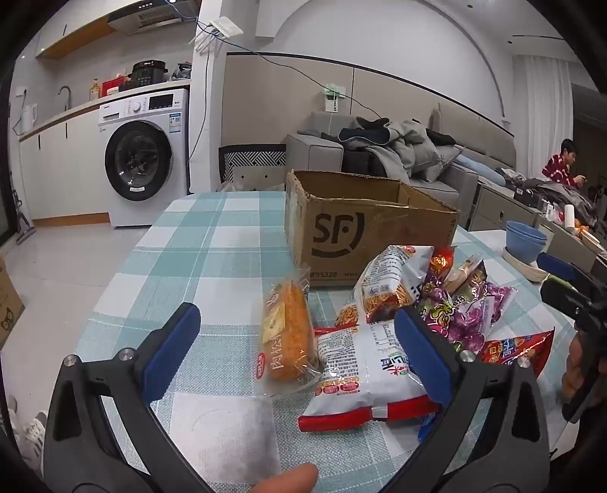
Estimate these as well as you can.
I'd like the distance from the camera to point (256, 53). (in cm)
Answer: 174.5 cm
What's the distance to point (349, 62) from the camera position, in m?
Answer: 1.903 m
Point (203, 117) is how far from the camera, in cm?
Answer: 131.5 cm
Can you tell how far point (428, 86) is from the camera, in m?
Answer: 2.055 m
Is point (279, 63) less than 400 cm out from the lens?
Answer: yes
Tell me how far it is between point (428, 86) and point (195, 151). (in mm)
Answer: 2672 mm
